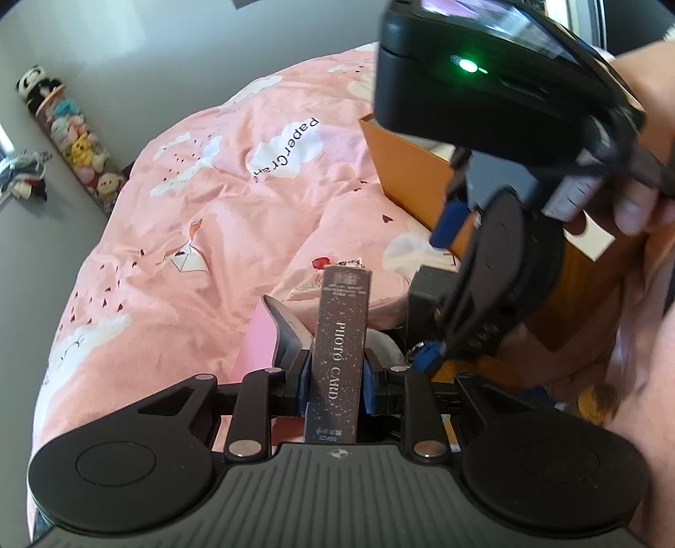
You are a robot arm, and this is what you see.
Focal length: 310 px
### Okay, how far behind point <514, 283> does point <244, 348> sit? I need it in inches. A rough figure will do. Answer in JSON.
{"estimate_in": 6}

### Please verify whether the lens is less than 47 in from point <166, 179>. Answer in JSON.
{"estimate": true}

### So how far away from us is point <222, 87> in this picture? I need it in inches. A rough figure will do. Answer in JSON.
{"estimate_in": 62}

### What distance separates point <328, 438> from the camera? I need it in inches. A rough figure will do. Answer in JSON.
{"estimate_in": 5}

